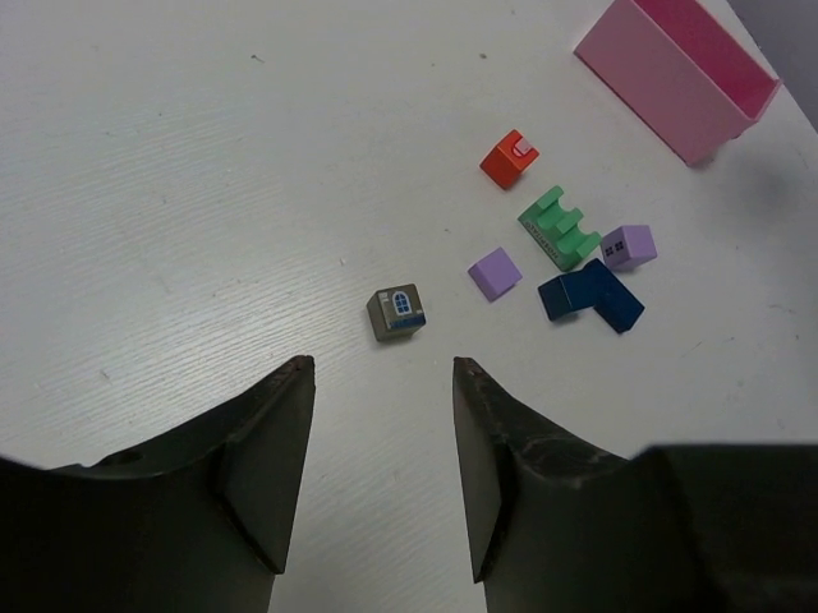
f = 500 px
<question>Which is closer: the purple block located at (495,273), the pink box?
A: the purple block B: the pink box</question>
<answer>A: the purple block</answer>
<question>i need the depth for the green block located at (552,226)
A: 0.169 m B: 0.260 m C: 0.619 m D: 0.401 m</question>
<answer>D: 0.401 m</answer>
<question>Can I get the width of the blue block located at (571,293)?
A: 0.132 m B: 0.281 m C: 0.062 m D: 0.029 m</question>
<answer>D: 0.029 m</answer>
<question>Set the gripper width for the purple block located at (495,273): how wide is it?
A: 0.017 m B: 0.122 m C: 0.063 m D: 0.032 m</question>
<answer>D: 0.032 m</answer>
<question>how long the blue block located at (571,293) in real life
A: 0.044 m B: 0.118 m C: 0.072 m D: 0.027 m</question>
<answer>A: 0.044 m</answer>
